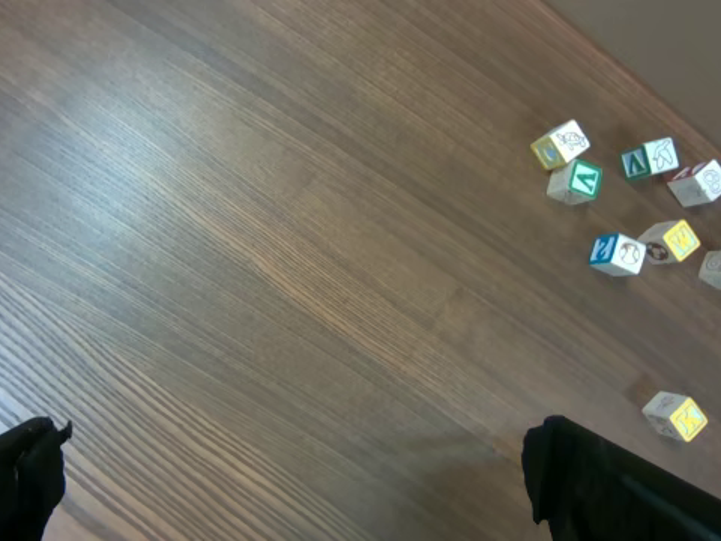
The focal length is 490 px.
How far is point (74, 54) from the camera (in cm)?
41.3
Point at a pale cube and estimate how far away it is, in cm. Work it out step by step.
Location: (672, 412)
Endpoints: (659, 432), (692, 399)
Size in the image = sqrt((692 - 659)**2 + (432 - 399)**2) = 47 px
Real size ~ 4.2 cm
Depth = focal length * real size / size in the image = 490 * 4.2 / 47 = 43.8 cm
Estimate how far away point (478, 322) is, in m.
0.449
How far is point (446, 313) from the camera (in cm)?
44.5
